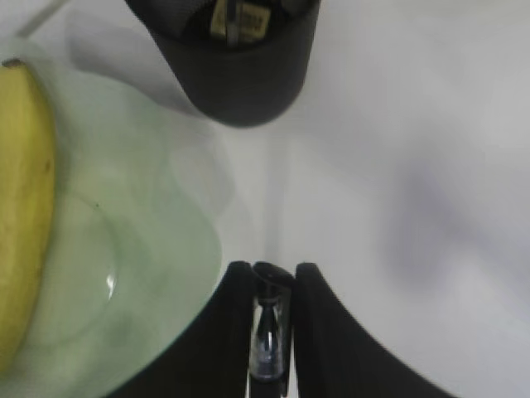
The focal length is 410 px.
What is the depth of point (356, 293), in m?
0.237
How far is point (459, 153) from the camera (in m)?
0.245
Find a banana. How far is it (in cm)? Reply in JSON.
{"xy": [21, 208], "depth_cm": 20.5}
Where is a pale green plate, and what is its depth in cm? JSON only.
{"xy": [133, 274], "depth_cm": 23.7}
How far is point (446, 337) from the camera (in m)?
0.233
